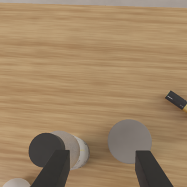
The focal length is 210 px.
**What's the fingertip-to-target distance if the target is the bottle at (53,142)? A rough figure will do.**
6 cm

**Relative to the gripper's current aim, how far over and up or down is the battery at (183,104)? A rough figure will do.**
Right by 11 cm / up by 1 cm

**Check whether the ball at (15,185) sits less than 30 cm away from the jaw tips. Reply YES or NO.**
YES

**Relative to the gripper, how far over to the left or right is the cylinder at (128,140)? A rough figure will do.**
Right by 3 cm

